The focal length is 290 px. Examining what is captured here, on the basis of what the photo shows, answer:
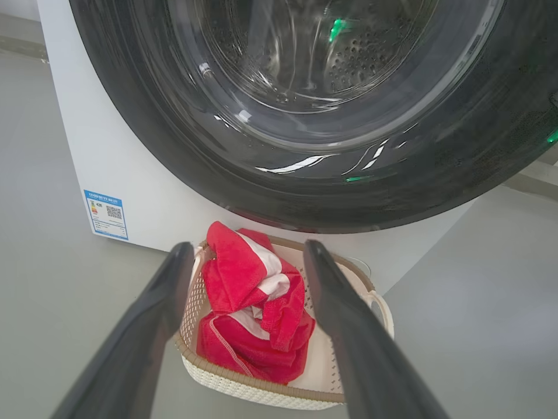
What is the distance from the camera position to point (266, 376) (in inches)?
16.59

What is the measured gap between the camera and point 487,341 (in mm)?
666

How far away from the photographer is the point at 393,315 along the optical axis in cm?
64.3

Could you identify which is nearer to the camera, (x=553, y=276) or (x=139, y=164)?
(x=139, y=164)

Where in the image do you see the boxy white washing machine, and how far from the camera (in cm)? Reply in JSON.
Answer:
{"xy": [107, 162], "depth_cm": 43.1}

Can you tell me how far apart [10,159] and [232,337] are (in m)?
0.75

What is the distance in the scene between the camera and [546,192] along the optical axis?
4.551ft

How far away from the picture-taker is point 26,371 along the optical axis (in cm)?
36.9

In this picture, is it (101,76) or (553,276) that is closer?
(101,76)

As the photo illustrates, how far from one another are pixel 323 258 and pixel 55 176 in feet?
2.69

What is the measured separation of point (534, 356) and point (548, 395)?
8.9 cm

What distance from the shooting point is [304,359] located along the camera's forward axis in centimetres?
48.1

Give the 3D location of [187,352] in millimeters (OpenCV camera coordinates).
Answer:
(-109, 172, 323)

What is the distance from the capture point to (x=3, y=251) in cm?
49.0

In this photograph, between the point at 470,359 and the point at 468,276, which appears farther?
the point at 468,276

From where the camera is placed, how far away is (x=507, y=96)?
0.30 meters

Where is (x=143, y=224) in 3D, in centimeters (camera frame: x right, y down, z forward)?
(-25.4, 2.8, 51.5)

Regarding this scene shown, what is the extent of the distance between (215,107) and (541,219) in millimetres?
1433
